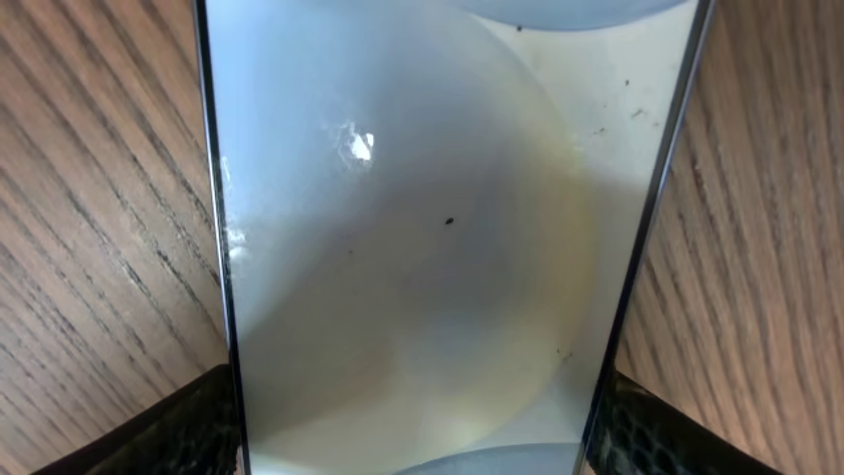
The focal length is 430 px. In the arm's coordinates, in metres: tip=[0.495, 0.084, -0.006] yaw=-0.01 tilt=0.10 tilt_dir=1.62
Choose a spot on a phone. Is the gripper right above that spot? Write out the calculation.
Phone: pixel (441, 131)
Spot straight below the gripper: (418, 389)
Offset right in the picture ≈ 0.003 m
Offset up in the picture ≈ 0.056 m
Picture right, in the arm's axes = (cos(yaw), sin(yaw)) = (cos(-0.01), sin(-0.01)) = (1.000, -0.010)
Picture up, in the arm's axes = (-sin(yaw), cos(yaw)) = (0.010, 1.000)
Move = offset right × picture right + offset up × picture up = 0.003 × (1.000, -0.010) + 0.056 × (0.010, 1.000) = (0.004, 0.056) m
Target = tip + move = (0.495, 0.084) + (0.004, 0.056) = (0.499, 0.140) m
Length of the move = √(0.004² + 0.056²) = 0.056 m
Lined up (within 0.02 m)? 0.056 ≥ 0.02, so no
